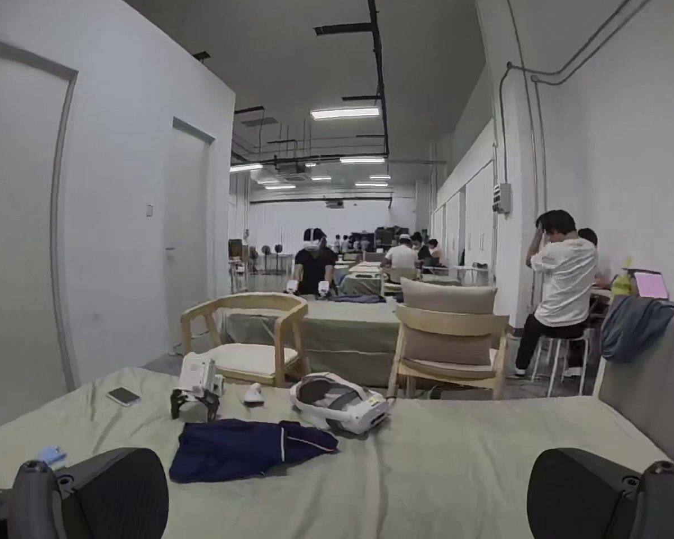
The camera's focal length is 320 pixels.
Give the depth of the surface at <353, 181> relative to the camera. Tell me briefly.

I'd estimate 8.02 meters.

Give me the direct distance from the surface at <492, 349> to the surface at <205, 504>. Tell me briefly.

About 1.37 meters, straight-line.

Please give distance of the surface at <353, 181> from the surface at <323, 112>. Tell me briefly.

Estimated: 2.77 meters.

depth from camera for the surface at <505, 46>
Tell me briefly.

3.21 meters from the camera.

Find the depth of the surface at <323, 112>. Tell me briefly.

5.40 meters, roughly.

How far back from the surface at <205, 504> is the surface at <138, 318> along the optical axis? Tell me briefly.

By about 1.85 meters.

I'd like to know the distance between the surface at <138, 318> and the surface at <473, 158>. Tell me briefly.

About 5.68 meters.

